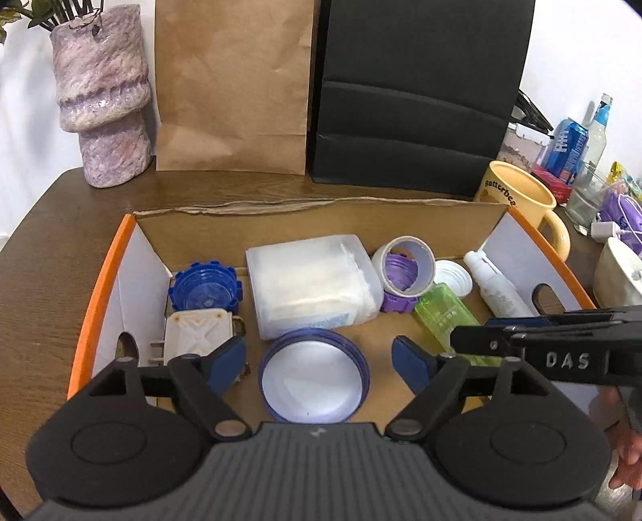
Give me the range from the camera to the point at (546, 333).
Around 105 mm.
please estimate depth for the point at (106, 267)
Around 141 mm.
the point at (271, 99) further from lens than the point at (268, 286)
Yes.
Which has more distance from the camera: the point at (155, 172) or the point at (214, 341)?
The point at (155, 172).
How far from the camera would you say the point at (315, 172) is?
Around 351 mm.
